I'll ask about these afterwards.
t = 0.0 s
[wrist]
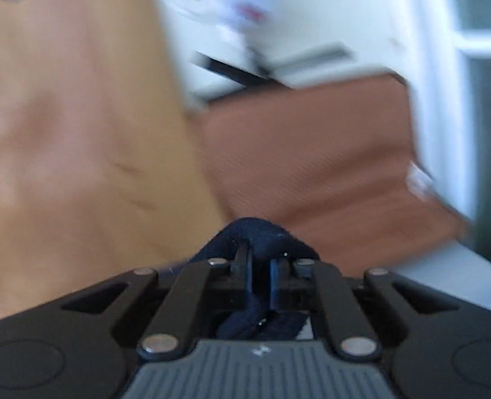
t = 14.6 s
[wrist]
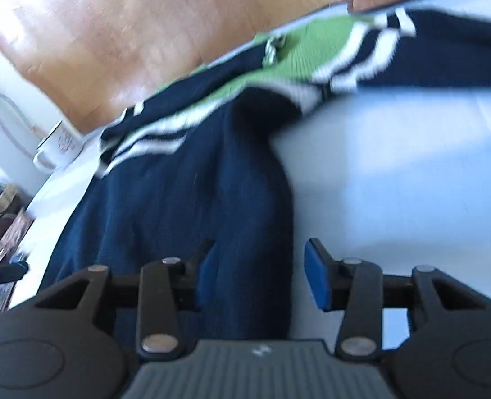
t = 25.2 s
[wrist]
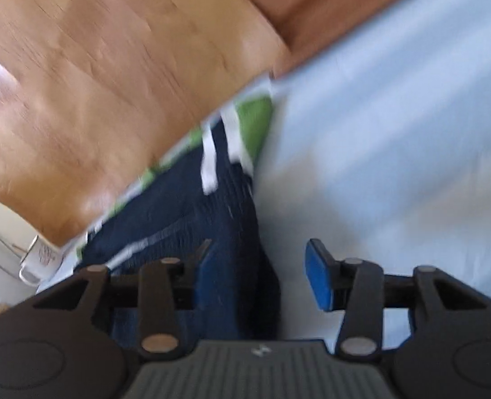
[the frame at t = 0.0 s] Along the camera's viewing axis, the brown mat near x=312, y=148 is 49.6 cm out.
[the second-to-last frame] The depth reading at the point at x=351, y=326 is 6.4 cm.
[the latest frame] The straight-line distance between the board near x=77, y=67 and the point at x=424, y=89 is 55.8 cm.
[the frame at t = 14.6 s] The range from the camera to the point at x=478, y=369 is 4.4 cm.
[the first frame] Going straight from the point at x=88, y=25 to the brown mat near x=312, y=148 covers 37.7 cm.
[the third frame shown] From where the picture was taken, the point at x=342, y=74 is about 41.9 cm away.
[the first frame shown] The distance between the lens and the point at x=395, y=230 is 44.2 cm.
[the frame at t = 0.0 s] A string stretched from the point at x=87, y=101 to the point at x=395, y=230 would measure 47.5 cm.
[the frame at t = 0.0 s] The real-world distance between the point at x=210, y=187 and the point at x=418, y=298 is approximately 43.2 cm.
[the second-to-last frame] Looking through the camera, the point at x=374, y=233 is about 23.1 cm away.
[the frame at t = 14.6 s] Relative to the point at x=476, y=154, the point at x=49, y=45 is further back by 37.9 cm.
